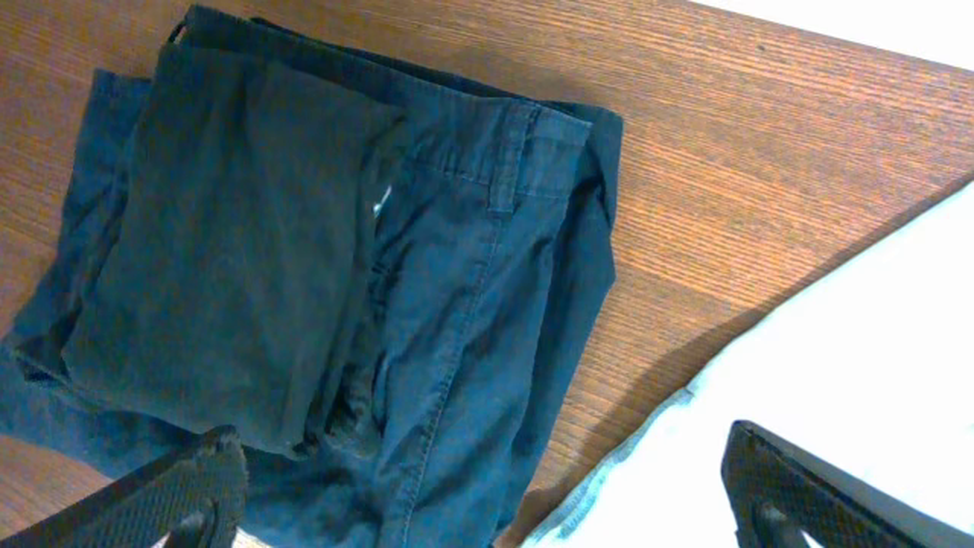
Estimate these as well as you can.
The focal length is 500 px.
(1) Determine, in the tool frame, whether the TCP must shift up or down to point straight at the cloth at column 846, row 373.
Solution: Down.
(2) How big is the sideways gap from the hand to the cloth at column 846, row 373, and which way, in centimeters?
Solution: Right 17.3 cm.
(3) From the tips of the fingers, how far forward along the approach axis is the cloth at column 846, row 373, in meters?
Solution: 0.122 m.
